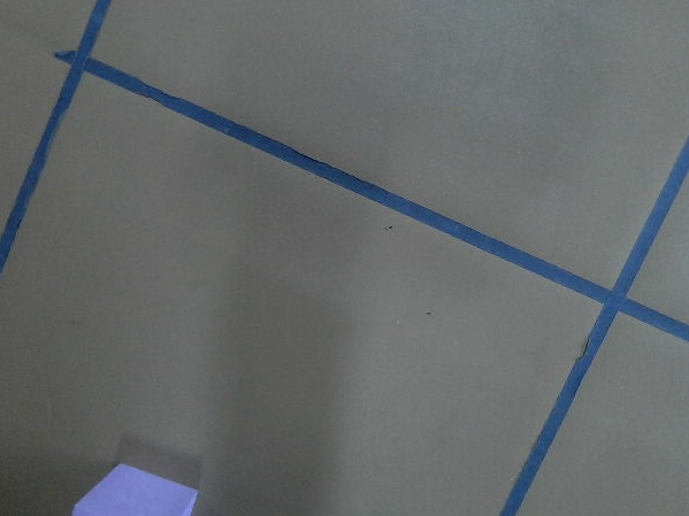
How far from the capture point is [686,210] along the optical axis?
34.9 cm

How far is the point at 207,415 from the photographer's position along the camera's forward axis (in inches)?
14.90

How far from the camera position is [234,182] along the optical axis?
1.205ft

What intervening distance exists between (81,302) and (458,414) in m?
0.276

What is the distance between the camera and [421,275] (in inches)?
14.28

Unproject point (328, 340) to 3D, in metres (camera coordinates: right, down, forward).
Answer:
(-0.011, 0.058, 0.369)

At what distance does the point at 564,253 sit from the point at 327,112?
0.186m

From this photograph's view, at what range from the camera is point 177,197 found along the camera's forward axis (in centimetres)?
37.1

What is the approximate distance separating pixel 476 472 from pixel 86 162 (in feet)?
1.138

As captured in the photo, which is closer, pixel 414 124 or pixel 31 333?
pixel 414 124

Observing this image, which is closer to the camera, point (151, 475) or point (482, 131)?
point (482, 131)

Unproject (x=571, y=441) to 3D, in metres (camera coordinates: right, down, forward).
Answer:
(0.156, 0.127, 0.363)

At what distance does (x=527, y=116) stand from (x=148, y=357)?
30.9cm

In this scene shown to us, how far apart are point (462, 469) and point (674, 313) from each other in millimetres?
179

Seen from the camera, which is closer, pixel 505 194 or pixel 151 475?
pixel 505 194

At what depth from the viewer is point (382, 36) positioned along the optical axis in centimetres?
35.5

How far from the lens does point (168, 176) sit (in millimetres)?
370

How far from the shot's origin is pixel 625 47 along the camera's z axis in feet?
1.135

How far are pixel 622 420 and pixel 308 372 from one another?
0.715 ft

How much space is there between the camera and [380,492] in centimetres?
37.3

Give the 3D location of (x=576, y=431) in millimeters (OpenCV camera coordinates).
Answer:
(160, 119, 362)
